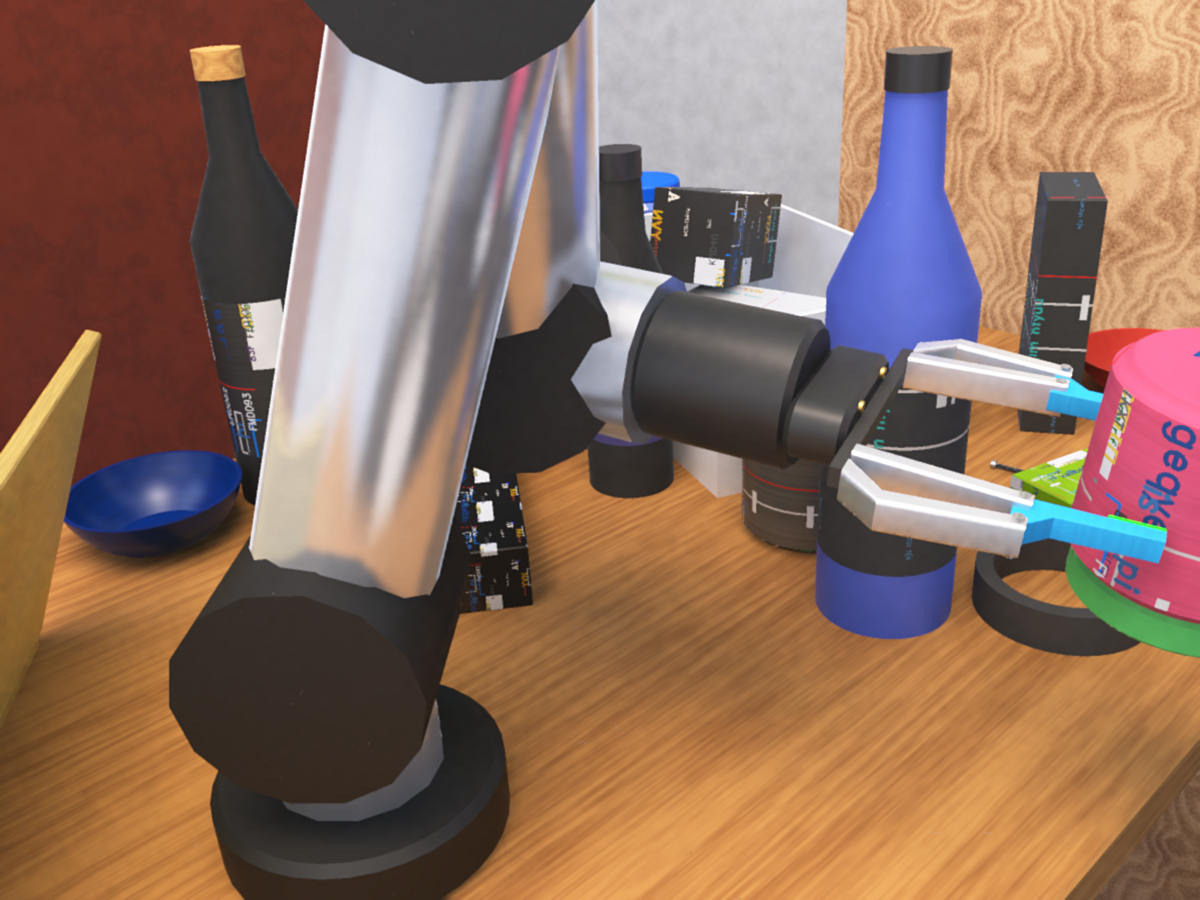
<question>what is distance between the bowl at pixel <153, 502> and the spot at <54, 242>
A. 69.5 centimeters B. 42.2 centimeters</question>
<answer>B</answer>
<question>depth of the spot at <1020, 241>
A. 77.6 centimeters B. 50.6 centimeters C. 119.0 centimeters D. 33.0 centimeters</question>
<answer>C</answer>
<question>distance camera the bowl at pixel <153, 502>
A. 39.2 centimeters B. 160.2 centimeters C. 79.3 centimeters</question>
<answer>C</answer>
<question>the depth at the spot at <54, 242>?
A. 207.5 centimeters B. 107.9 centimeters C. 767.4 centimeters D. 399.0 centimeters</question>
<answer>B</answer>
<question>Which one is more in the foreground, the box at pixel <715, 234> or the spot at <815, 497>?
A. the box at pixel <715, 234> B. the spot at <815, 497></question>
<answer>B</answer>
<question>need distance the spot at <593, 601> to the spot at <815, 497>
A. 14.6 centimeters B. 31.8 centimeters C. 3.1 centimeters D. 6.7 centimeters</question>
<answer>A</answer>
